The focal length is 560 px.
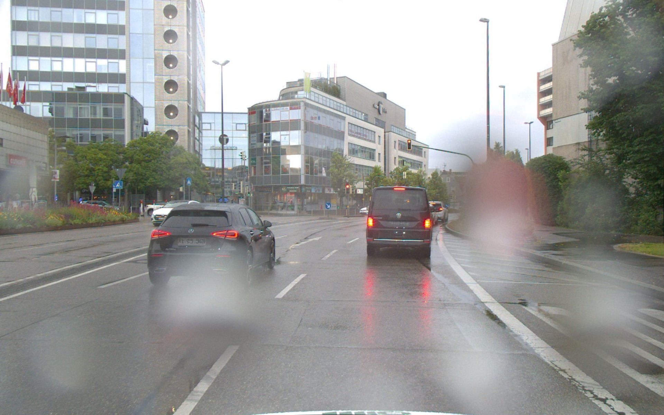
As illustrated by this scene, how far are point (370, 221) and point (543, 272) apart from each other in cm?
490

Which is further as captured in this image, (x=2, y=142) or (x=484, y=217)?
(x=2, y=142)

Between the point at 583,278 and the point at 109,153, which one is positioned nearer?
the point at 583,278

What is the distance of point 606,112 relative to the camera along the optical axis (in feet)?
82.5

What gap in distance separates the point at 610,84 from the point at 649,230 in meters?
7.02

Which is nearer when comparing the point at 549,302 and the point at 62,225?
the point at 549,302

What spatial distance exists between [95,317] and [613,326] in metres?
6.66

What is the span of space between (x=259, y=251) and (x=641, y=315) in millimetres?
5766

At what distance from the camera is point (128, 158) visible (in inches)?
3064

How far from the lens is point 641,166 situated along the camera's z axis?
2212cm

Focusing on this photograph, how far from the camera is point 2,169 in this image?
41.1m

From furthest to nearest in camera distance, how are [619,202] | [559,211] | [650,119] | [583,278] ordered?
[559,211] → [619,202] → [650,119] → [583,278]

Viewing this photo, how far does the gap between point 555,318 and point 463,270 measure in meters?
5.21

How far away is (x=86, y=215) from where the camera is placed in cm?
2856

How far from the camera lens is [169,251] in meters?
9.15

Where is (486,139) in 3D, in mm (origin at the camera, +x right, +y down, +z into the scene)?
(9559, -3959, 35757)

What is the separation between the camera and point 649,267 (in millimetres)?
12697

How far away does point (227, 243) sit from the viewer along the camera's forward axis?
9.28m

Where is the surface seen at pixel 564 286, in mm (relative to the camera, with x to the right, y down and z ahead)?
(4243, 1475, 10430)

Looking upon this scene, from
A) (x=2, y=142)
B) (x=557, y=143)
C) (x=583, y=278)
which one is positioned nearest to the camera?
(x=583, y=278)

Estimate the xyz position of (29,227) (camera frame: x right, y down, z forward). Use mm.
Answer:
(-13006, 932, 23619)

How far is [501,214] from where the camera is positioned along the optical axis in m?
21.3

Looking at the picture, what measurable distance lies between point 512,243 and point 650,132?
8156 millimetres
